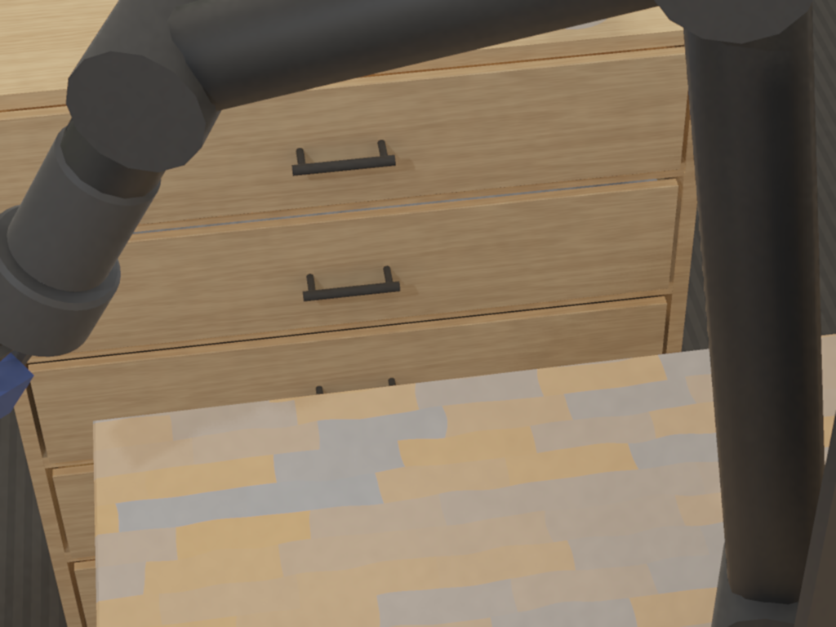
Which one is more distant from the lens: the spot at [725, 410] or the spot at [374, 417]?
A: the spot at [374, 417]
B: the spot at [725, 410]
A

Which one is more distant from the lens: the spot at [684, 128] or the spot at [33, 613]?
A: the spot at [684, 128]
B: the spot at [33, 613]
B

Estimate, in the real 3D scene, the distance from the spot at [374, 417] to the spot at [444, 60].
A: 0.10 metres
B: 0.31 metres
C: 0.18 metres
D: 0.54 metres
D

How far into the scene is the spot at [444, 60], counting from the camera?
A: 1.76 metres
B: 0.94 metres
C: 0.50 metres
A

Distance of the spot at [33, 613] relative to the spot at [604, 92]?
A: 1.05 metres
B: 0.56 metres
A

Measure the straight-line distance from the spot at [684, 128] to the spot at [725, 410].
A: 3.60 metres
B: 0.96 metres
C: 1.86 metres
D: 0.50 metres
B

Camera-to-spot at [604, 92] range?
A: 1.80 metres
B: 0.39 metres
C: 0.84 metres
A

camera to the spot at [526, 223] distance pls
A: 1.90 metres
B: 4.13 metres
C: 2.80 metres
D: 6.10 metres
A

